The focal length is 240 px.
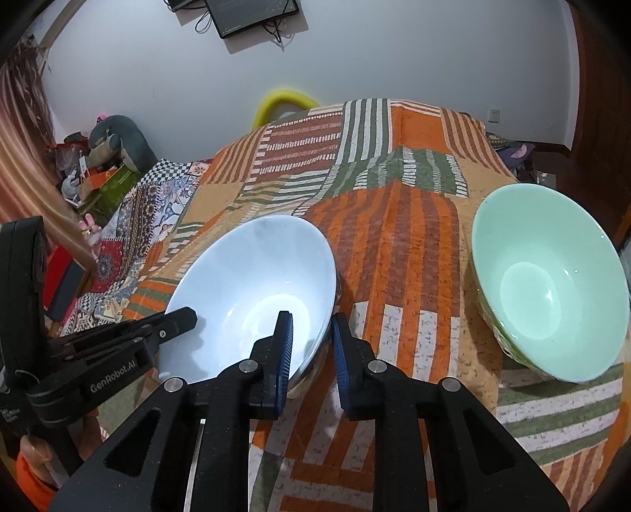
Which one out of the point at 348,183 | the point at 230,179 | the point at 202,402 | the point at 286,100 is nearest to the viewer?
the point at 202,402

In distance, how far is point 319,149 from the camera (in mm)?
459

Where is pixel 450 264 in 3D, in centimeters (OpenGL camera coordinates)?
(10.7, -0.1, -16.4)

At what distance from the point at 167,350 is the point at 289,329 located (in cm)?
10.9

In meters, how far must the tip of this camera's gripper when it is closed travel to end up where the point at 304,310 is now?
0.035

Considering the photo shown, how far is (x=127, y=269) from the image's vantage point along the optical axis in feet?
2.090

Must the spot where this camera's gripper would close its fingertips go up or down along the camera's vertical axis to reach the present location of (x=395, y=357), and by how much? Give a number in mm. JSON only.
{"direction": "down", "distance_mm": 22}

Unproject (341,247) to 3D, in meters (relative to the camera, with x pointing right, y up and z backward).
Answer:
(0.026, 0.012, -0.199)

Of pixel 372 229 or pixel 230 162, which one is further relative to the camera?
pixel 230 162

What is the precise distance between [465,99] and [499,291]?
1.485 meters

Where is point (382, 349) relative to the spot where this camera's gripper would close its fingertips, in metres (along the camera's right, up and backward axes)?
(0.044, -0.017, -0.010)

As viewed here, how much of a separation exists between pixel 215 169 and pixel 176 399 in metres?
0.613

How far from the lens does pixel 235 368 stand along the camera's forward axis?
7.6 centimetres

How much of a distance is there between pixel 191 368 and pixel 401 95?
56.41 inches

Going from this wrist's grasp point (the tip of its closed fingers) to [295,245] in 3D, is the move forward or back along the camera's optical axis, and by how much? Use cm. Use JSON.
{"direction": "forward", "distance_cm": 4.5}

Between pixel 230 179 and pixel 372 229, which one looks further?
pixel 230 179

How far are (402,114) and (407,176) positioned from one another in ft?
0.835

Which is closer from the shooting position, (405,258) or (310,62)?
(405,258)

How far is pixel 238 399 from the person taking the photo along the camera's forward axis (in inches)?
2.41

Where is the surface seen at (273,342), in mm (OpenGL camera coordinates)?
(-14, -32, -93)

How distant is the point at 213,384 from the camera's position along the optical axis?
6.6 centimetres

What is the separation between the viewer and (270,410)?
6.4 centimetres

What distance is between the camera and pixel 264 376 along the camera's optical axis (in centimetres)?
7.5

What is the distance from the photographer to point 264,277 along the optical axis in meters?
0.196

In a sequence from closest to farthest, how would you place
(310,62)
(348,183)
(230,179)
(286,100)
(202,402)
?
(202,402), (348,183), (230,179), (310,62), (286,100)

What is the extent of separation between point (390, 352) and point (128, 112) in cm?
177.8

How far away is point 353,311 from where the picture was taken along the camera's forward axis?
0.157m
